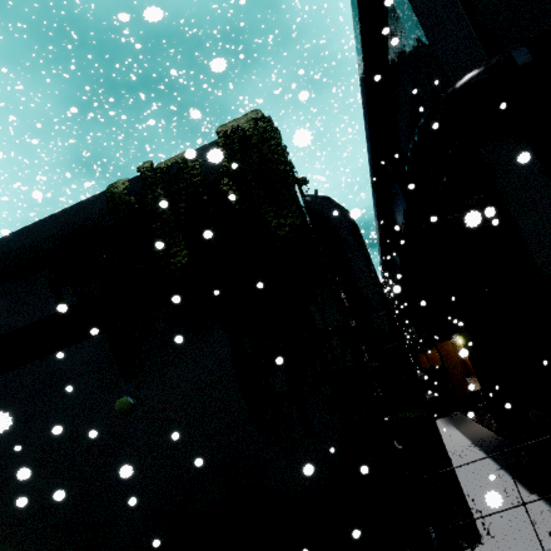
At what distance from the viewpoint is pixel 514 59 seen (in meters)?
7.80

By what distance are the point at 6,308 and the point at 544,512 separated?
46.8 feet

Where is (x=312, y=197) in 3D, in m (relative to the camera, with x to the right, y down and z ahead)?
(1.08, -2.00, 10.91)

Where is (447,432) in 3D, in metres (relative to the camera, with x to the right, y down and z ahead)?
(10.16, 9.25, 21.50)

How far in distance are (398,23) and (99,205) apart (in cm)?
1038

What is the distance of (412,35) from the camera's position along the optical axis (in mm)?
10557

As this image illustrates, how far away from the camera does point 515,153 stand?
8387 mm

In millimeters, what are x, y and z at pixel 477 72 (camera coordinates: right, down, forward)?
(4137, -4037, 8136)

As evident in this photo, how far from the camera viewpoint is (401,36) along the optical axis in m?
13.1

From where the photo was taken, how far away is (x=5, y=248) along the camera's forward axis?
38.0 ft

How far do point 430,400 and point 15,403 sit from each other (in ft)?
85.4

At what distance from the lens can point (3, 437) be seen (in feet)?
34.5

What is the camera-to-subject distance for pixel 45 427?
10237 millimetres

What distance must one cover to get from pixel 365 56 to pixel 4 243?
12930 millimetres

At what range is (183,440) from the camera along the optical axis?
9.14m

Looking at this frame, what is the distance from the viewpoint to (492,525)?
8.37 m
